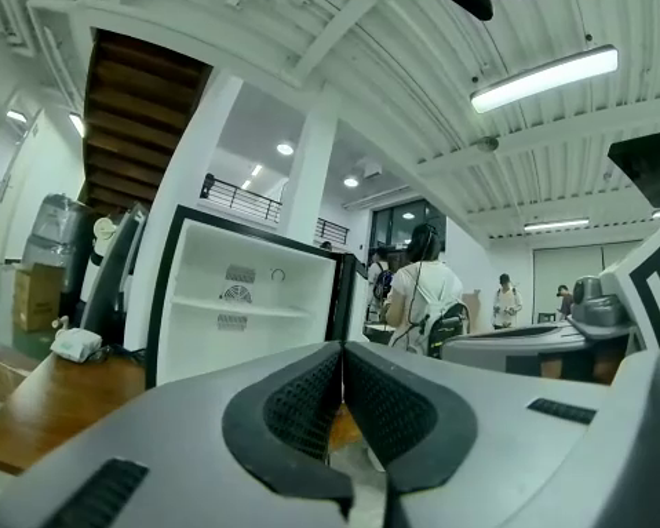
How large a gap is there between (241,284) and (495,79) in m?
2.342

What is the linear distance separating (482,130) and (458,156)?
0.451m

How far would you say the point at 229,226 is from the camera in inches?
17.27

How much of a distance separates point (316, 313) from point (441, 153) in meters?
2.704

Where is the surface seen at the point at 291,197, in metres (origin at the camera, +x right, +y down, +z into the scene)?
(-0.300, -0.504, 1.527)

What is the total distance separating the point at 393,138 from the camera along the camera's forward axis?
2.160m

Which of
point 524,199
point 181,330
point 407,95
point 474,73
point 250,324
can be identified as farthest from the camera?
point 524,199

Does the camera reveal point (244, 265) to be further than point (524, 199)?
No

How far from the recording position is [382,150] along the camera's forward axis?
211.4 cm

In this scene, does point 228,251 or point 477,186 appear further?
point 477,186

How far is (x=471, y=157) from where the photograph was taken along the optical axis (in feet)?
6.341

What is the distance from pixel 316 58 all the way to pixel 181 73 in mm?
1384

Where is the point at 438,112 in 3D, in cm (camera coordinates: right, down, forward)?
(110.2, -152.4, 162.2)

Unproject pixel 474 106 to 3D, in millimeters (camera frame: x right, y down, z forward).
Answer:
(1126, -1203, 1133)

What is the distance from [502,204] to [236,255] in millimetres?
4305

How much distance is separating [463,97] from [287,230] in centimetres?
202.2

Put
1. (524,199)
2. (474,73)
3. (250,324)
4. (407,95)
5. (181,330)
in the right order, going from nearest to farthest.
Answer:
(181,330)
(250,324)
(474,73)
(407,95)
(524,199)

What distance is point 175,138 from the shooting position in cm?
184.4

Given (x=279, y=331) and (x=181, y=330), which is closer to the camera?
(x=181, y=330)

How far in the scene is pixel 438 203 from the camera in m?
3.044

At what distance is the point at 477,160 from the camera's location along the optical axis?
1908 millimetres

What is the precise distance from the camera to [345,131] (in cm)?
193.5

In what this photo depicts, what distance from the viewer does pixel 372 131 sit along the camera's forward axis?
1.982 meters
